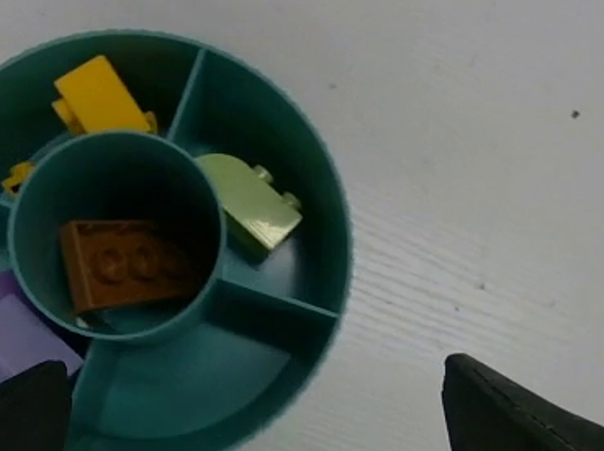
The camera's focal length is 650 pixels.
**To swap the places of the orange-brown brick near (120,263) and the purple brick near (7,340), which way in the image must the purple brick near (7,340) move, left or right?**
right

**Suppose the purple brick near (7,340) stays put and the gripper edges right from the camera's view. Does the gap between them shrink?**
no

**Compared with the left side of the image, does the right side show less or more of the orange-brown brick near (120,263)?**
less

